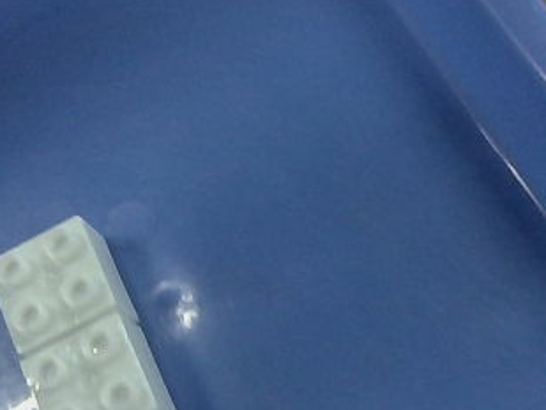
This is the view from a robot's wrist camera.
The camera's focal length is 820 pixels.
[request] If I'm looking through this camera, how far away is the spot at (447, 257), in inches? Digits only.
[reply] 9.3
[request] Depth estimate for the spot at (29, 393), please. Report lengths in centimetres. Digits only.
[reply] 24.6
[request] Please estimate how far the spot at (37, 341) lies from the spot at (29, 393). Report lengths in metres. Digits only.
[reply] 0.026
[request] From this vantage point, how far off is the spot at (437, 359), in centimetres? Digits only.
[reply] 22.5
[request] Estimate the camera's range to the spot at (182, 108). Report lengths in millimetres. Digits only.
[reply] 274
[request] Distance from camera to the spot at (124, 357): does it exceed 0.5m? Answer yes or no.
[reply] no
